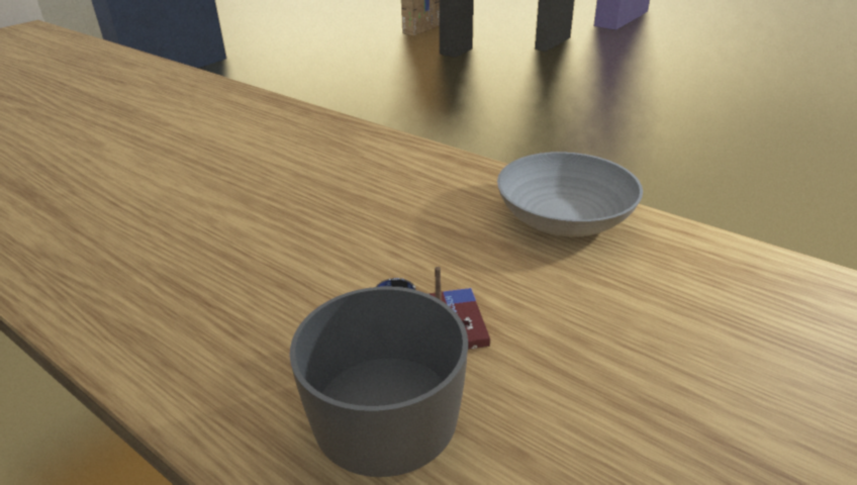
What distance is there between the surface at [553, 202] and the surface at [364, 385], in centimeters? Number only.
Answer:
33
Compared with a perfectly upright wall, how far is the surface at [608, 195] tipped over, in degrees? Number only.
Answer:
48
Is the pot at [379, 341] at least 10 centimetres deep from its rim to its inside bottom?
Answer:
no
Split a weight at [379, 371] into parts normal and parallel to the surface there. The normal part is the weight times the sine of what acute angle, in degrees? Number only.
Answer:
90
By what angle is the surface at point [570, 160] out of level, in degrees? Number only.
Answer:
70
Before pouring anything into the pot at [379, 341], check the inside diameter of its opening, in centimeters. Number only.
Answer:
11
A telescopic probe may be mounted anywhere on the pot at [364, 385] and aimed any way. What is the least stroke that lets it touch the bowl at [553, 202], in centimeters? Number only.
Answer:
19
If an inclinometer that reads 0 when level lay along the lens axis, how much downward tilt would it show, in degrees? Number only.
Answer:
34
